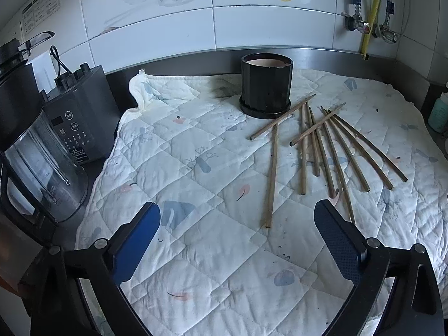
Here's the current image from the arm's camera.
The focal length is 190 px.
Question: Is the black cylindrical holder near <266, 74>'s width under 20 cm?
Answer: Yes

Question: I want the one farther from the camera, the white quilted cloth or the black cylindrical holder near <266, 74>.
Answer: black cylindrical holder

